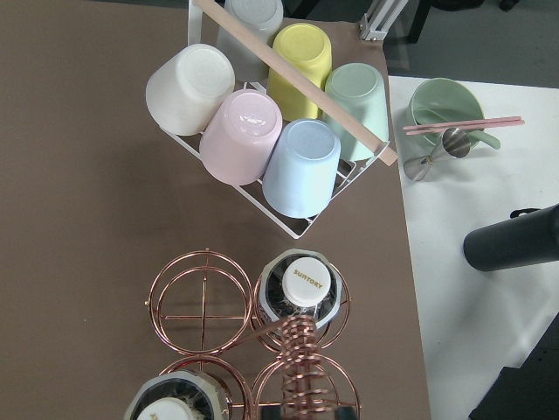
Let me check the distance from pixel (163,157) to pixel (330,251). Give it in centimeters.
Best guess: 24.0 centimeters.
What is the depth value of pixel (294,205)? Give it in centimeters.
About 40.6 centimeters from the camera.
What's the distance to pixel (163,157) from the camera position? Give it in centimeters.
About 50.3 centimeters from the camera.
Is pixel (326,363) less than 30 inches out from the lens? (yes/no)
yes
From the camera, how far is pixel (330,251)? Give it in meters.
It's about 0.516 meters away.
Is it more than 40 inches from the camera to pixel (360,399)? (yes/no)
no
